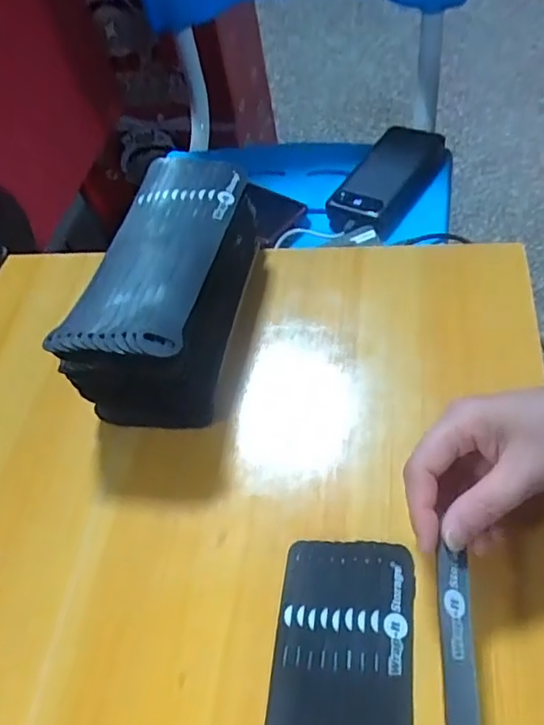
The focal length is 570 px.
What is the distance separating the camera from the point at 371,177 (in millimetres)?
656

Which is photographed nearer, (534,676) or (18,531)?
(534,676)

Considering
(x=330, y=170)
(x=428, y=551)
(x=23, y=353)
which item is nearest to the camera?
(x=428, y=551)

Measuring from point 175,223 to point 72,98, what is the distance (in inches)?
46.34

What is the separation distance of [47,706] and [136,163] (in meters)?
1.414

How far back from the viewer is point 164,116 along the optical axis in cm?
134.8

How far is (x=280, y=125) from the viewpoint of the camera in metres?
2.030

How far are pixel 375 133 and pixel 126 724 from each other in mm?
2104

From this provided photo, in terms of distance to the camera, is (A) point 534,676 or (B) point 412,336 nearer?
(A) point 534,676

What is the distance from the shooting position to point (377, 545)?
0.336 metres

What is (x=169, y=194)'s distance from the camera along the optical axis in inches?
18.17

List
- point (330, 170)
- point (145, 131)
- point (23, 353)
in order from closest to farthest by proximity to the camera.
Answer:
point (23, 353)
point (330, 170)
point (145, 131)

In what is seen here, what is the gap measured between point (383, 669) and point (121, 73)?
135.1 centimetres

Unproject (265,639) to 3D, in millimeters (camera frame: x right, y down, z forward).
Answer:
(-4, 156, 319)

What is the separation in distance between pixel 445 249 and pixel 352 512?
10.11 inches

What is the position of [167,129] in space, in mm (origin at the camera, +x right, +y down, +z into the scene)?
(-254, -565, 1377)

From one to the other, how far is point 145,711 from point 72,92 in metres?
1.431

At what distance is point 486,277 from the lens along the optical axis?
20.24 inches

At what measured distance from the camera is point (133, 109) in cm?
137.7

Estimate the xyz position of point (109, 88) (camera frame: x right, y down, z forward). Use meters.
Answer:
(-0.386, -0.651, 1.346)

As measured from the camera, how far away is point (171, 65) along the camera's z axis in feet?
3.932

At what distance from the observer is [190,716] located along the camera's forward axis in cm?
31.1

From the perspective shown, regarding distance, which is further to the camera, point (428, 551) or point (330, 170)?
point (330, 170)
